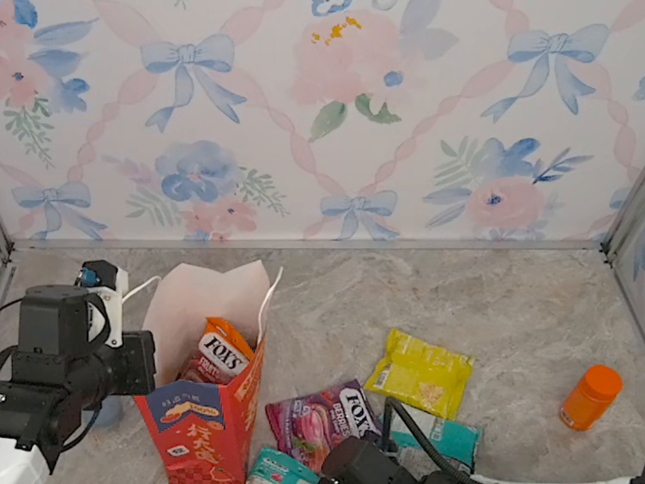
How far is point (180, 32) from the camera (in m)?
0.950
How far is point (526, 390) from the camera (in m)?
1.030
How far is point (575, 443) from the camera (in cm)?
97.3
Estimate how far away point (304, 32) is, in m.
0.954
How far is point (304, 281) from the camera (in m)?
1.180
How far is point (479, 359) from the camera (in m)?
1.066
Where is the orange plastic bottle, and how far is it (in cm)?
(597, 388), 91.5 cm
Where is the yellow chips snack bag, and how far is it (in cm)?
(412, 372), 100.9 cm
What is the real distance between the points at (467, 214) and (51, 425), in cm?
93.1
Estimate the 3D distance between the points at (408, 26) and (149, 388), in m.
0.660
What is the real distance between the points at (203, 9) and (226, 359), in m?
0.510
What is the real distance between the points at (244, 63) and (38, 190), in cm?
45.9
